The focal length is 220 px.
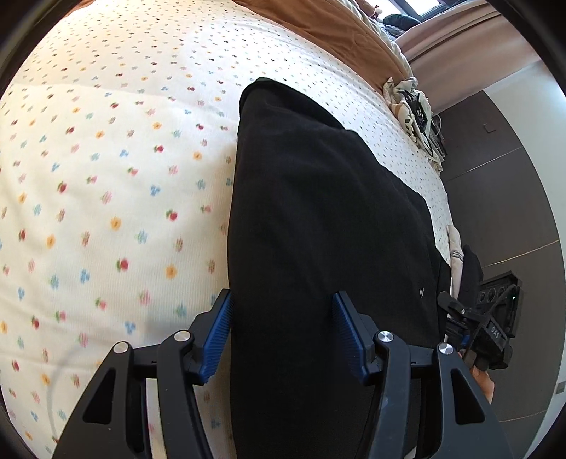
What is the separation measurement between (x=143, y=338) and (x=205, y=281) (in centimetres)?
5.2

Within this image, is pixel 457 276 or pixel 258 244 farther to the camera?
pixel 457 276

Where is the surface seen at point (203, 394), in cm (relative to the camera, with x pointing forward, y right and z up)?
(9.9, -4.7, -9.3)

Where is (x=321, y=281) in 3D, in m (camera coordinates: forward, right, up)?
(0.118, 0.022, -0.024)

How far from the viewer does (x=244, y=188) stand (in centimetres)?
12.3

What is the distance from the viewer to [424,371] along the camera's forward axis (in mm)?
57

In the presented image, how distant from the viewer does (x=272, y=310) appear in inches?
4.05

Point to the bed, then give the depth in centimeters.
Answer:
(106,177), 10.1 centimeters

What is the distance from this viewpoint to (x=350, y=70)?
454 mm

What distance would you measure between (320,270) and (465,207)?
166.9cm

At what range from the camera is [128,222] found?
0.104m

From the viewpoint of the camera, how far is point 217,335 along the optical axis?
0.080 m

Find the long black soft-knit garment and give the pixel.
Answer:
(318, 219)

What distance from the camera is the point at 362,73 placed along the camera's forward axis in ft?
1.718

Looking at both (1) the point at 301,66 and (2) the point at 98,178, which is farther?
(1) the point at 301,66

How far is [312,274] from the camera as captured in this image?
0.115m

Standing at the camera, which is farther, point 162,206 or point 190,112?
point 190,112

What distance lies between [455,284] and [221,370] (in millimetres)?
537

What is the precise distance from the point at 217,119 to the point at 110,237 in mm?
132
